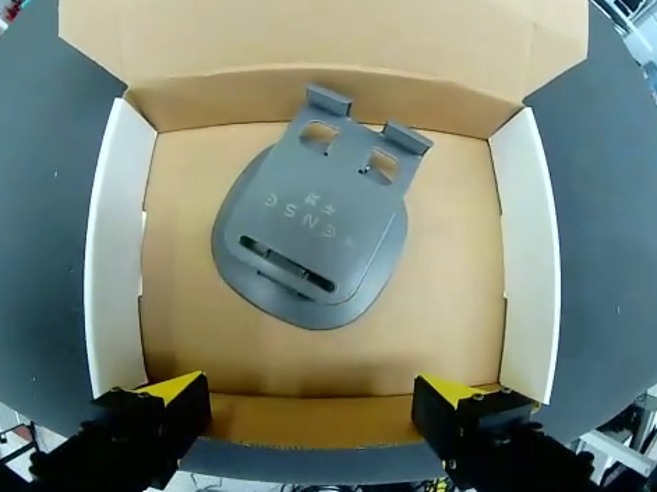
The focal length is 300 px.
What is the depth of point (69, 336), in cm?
13.0
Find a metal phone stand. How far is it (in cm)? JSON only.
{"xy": [306, 233], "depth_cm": 11.0}
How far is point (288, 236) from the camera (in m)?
0.110
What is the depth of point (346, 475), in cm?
12.8
